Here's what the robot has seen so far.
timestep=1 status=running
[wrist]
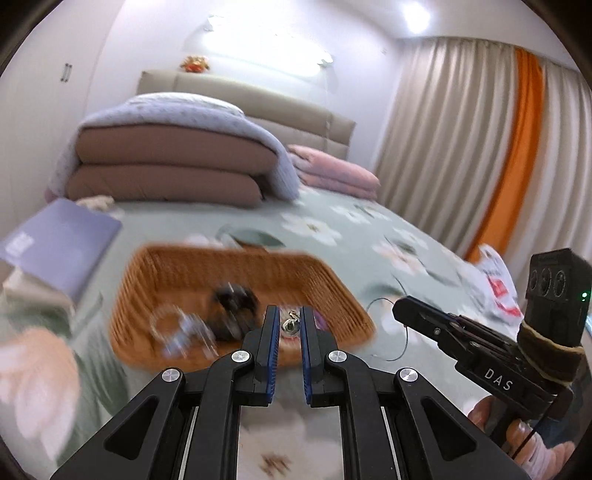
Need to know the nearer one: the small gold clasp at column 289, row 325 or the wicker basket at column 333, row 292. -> The small gold clasp
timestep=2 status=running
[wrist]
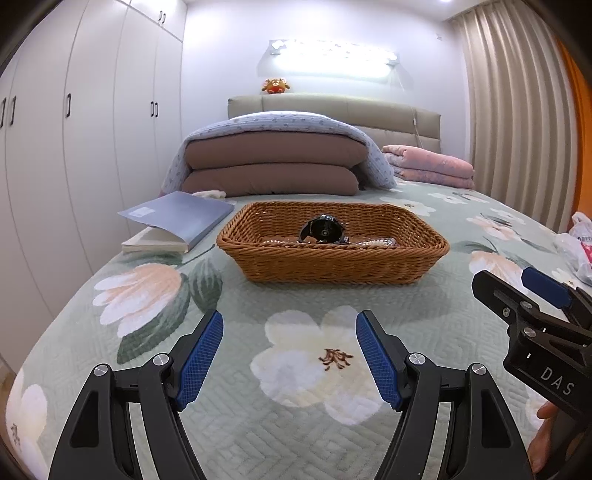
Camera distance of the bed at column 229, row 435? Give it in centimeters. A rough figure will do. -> About 12 cm
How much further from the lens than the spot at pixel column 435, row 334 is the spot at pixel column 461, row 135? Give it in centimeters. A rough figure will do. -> About 148 cm
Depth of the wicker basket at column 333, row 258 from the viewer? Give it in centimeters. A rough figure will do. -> About 24 cm
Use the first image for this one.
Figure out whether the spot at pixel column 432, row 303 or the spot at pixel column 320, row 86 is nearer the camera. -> The spot at pixel column 432, row 303
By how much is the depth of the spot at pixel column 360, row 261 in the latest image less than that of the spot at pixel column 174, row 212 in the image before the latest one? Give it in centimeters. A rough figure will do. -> 28 cm
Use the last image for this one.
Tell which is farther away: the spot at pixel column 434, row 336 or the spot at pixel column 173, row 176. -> The spot at pixel column 173, row 176
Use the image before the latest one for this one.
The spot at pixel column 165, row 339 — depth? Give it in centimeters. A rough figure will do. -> About 21 cm
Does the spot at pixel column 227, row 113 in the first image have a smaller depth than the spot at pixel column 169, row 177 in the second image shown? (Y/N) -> Y
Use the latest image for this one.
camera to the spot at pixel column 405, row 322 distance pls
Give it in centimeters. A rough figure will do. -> About 22 cm
